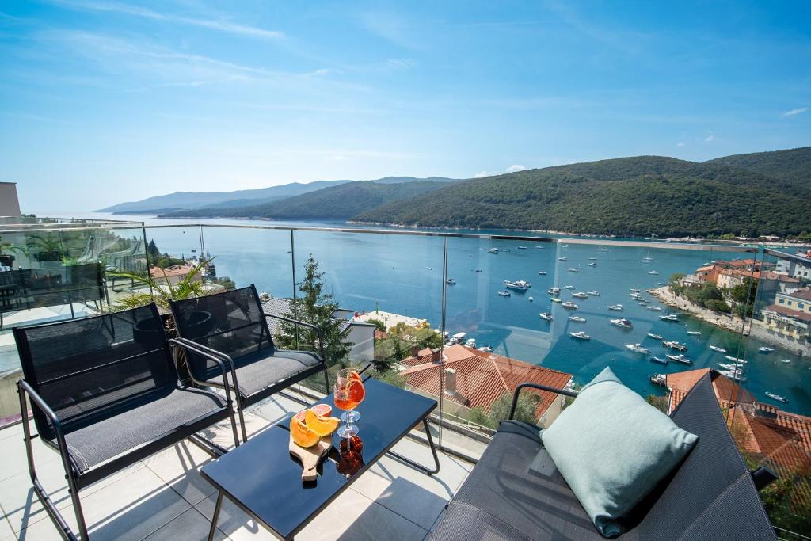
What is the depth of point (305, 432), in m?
1.430
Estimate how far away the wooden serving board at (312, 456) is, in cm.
137.0
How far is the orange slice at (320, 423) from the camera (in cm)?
149.2
